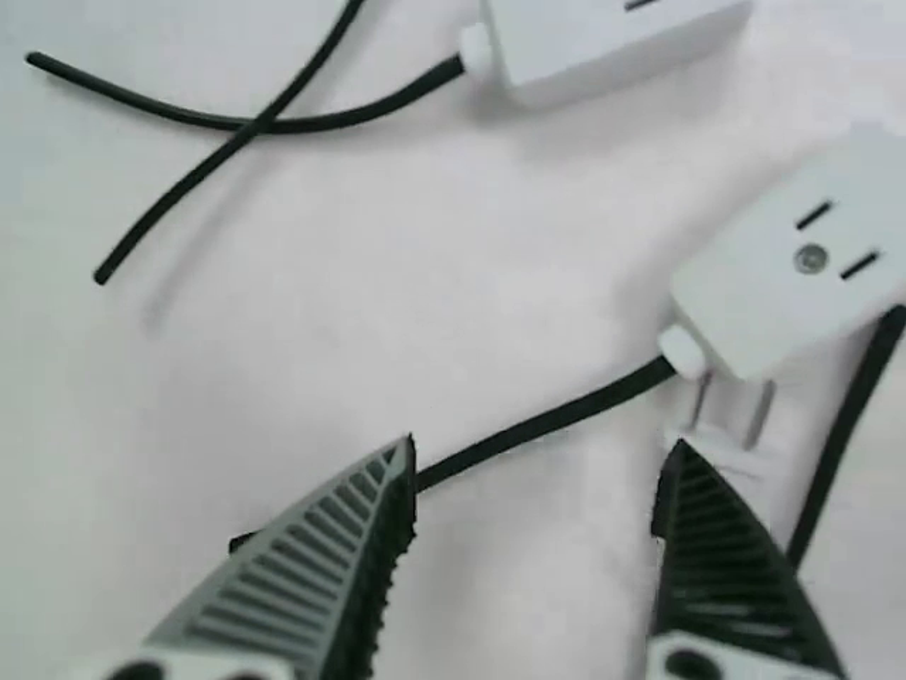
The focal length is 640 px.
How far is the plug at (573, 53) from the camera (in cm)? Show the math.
Actual size ≈ 4.5 cm
Edges: (460, 53), (707, 53)
Size in the image = 707 - 460 = 247 px
Depth = focal length × actual size / size in the image = 640 × 4.5 / 247 = 11.7 cm
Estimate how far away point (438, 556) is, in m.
0.148
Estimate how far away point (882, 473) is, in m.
0.126
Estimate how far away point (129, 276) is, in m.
0.148
